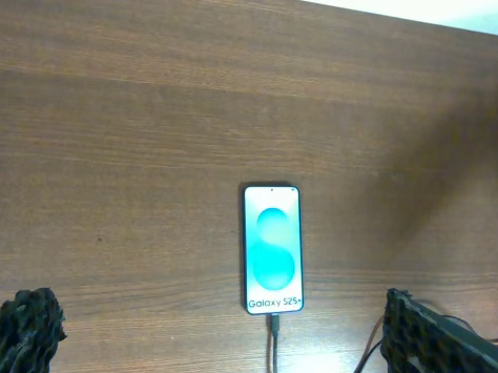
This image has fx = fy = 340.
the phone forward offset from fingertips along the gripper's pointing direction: 11.3 inches
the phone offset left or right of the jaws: right: 2.2 inches
